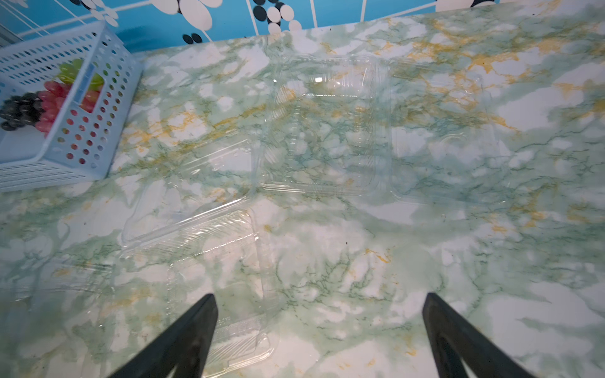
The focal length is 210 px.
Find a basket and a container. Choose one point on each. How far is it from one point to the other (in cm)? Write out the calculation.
Basket: at (70, 156), depth ≈ 30.8 cm
Container: at (324, 114), depth ≈ 30.9 cm
Difference in the image plane ≈ 37.7 cm
Depth difference = 30.9 - 30.8 = 0.1 cm
Distance = √(difference in the image plane² + depth difference²) = √(37.7² + 0.1²) = 37.7 cm
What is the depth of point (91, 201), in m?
0.331
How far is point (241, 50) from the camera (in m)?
0.395
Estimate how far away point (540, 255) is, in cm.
20.5
